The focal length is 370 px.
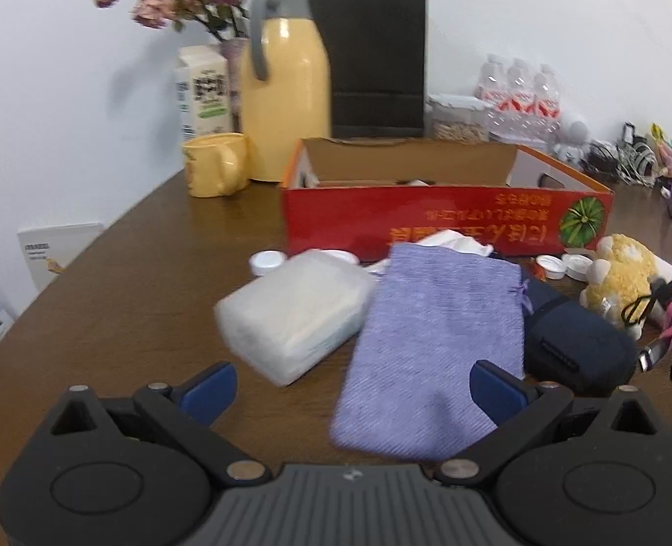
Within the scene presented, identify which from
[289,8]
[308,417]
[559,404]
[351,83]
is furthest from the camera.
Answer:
[351,83]

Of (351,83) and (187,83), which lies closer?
(187,83)

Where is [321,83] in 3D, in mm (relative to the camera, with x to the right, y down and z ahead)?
(-24, -283, 495)

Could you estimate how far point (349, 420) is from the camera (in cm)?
17.5

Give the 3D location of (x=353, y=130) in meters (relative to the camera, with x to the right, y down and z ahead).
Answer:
(0.030, -0.260, 0.630)

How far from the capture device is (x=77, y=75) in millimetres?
652

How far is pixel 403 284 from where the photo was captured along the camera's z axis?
229 mm

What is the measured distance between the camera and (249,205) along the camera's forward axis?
18.13 inches

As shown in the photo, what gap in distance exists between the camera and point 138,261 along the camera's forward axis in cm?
34.3

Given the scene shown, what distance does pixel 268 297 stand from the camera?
0.21 m

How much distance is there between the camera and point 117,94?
68.9 cm

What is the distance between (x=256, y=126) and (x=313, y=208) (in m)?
0.28

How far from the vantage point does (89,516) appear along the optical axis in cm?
3.9

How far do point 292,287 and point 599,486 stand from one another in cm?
19.4

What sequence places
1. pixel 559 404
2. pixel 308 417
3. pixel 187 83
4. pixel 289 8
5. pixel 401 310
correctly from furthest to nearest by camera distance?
pixel 187 83, pixel 289 8, pixel 401 310, pixel 308 417, pixel 559 404

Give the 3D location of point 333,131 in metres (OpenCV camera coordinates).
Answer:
(-0.007, -0.258, 0.634)

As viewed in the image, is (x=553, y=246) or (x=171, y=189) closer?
(x=553, y=246)

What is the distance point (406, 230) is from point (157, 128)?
71.2 cm

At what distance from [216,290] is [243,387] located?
0.368 ft

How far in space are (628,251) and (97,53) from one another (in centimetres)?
105.2

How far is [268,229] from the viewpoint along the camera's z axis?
0.39 meters

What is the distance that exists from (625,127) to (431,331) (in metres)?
0.89

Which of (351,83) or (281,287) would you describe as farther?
(351,83)
